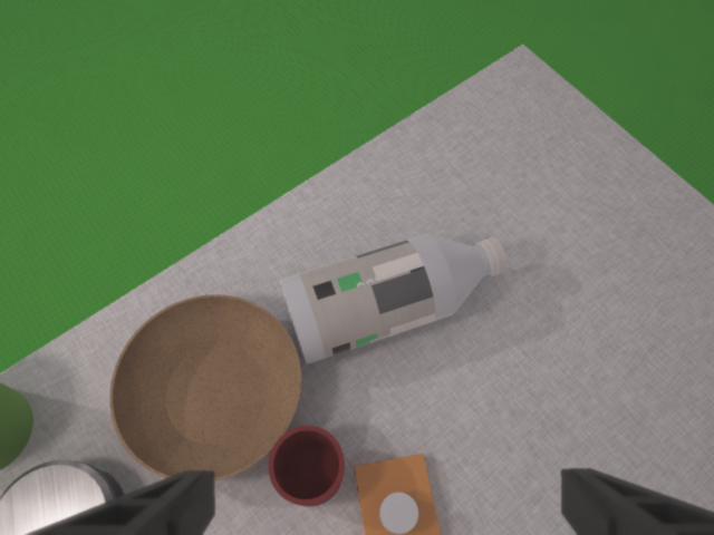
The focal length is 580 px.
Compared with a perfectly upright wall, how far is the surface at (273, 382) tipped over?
52°
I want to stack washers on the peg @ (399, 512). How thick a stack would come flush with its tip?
0.7 in
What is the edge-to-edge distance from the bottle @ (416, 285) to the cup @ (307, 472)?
1.9 in
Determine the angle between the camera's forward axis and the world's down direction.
25°
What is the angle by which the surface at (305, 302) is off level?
2°
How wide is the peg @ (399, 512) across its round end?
1.0 in
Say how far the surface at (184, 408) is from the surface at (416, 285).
8.0 in
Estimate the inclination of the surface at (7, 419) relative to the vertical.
2°
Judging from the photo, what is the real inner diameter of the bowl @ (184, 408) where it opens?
5.3 in
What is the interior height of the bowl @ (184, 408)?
1.4 in
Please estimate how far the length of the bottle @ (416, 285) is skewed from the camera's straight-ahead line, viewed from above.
69°
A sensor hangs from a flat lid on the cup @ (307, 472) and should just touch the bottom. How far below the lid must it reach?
1.7 in
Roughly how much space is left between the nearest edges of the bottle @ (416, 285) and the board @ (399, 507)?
3.2 in
